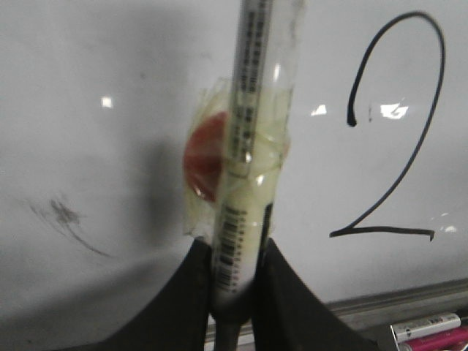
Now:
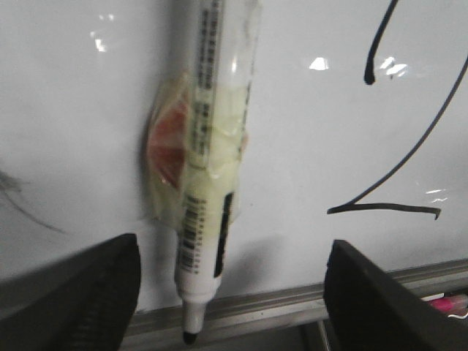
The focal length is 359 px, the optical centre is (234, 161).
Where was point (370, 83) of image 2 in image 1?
[353, 125]
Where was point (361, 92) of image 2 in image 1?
[346, 132]
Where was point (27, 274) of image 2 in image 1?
[80, 294]
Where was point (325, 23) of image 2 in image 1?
[311, 81]
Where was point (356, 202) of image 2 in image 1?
[355, 226]
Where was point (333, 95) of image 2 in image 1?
[323, 135]
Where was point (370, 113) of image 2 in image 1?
[357, 149]
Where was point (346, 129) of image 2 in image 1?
[338, 162]
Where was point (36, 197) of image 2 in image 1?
[90, 227]
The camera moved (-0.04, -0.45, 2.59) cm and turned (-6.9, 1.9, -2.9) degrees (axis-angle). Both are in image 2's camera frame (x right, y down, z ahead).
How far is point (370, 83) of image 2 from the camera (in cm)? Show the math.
Match in image 1: (353, 125)
Lens distortion: small
With the camera's turn undone = (353, 125) rotated by (6.9, -1.9, 2.9) degrees = (345, 87)
Disparity in x = 345 - 370 = -25 px
Pixels from centre = 345 - 234 = 111 px
Depth = (focal length · move right - pixels from centre · move ahead) / disparity = (359 · (-0.04) - 111 · 2.59) / (-25) = (-14.36 - 287.49) / (-25) = -301.85 / (-25) = 12.1 cm
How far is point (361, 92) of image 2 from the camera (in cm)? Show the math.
Match in image 1: (346, 132)
Lens distortion: small
With the camera's turn undone = (346, 132) rotated by (6.9, -1.9, 2.9) degrees = (337, 94)
Disparity in x = 337 - 361 = -24 px
Pixels from centre = 337 - 234 = 103 px
Depth = (focal length · move right - pixels from centre · move ahead) / disparity = (359 · (-0.04) - 103 · 2.59) / (-24) = (-14.36 - 266.77) / (-24) = -281.13 / (-24) = 11.7 cm
